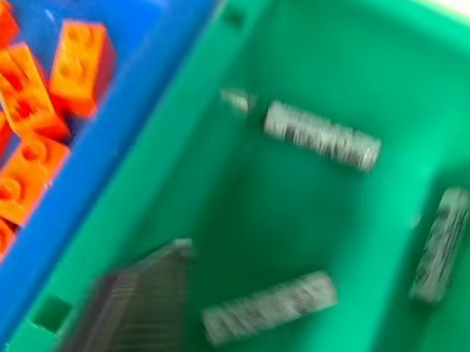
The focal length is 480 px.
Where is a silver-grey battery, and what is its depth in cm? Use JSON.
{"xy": [245, 317], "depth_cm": 18.3}
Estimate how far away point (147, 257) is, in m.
0.093
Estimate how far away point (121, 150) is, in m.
0.133
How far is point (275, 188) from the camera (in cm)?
20.0
